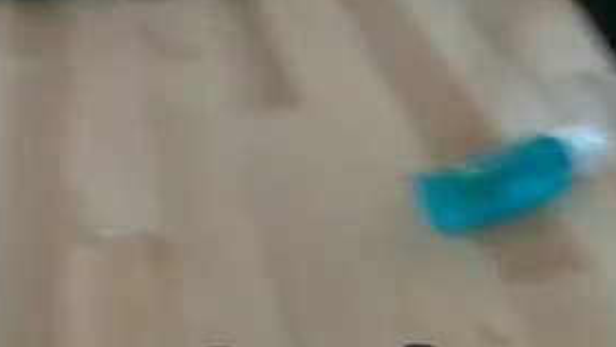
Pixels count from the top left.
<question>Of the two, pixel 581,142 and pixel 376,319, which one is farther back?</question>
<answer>Comparing pixel 376,319 and pixel 581,142, the more distant object is pixel 581,142.</answer>
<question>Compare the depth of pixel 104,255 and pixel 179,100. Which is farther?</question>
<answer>Of pixel 104,255 and pixel 179,100, the one sitting further away is pixel 179,100.</answer>
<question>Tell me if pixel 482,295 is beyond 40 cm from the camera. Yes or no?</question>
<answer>no</answer>
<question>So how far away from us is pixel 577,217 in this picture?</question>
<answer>In this image, the depth of pixel 577,217 is roughly 33.4 cm.</answer>
